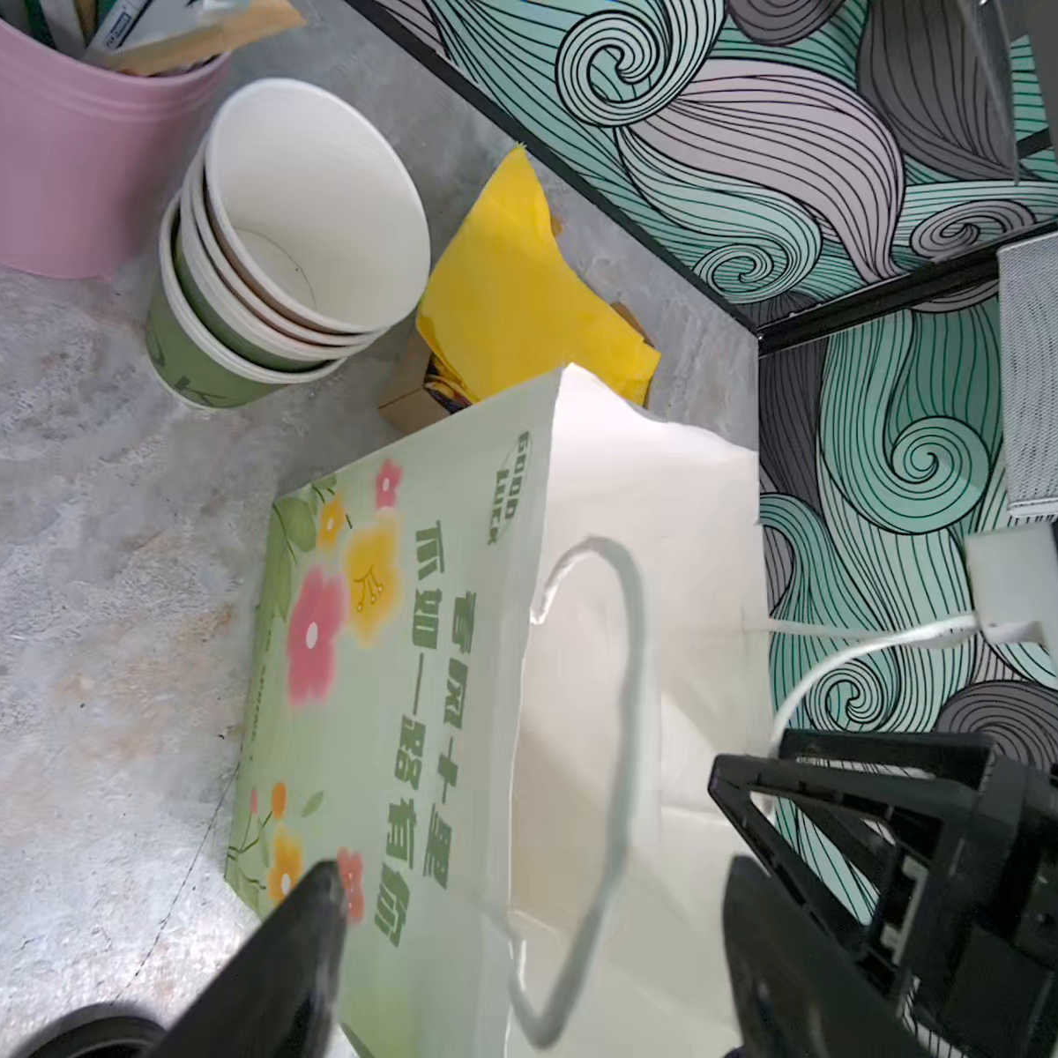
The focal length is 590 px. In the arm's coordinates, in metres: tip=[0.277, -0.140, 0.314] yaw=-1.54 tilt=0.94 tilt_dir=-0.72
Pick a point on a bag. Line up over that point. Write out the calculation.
Bag: pixel (439, 725)
Spot straight below the gripper: (143, 714)
Error right in the picture ≈ 0.031 m
Error up in the picture ≈ 0.012 m
Picture right, in the arm's axes = (cos(yaw), sin(yaw)) = (cos(-1.54), sin(-1.54)) = (0.031, -1.000)
Picture up, in the arm's axes = (-sin(yaw), cos(yaw)) = (1.000, 0.031)
Move = error right * picture right + error up * picture up = 0.031 * (0.031, -1.000) + 0.012 * (1.000, 0.031) = (0.013, -0.031) m
Goal = tip + move = (0.277, -0.140) + (0.013, -0.031) = (0.290, -0.171) m
Length of the move = sqrt(0.013^2 + (-0.031)^2) = 0.034 m
Lined up to begin with (within 0.02 m)? 0.034 >= 0.02, so no
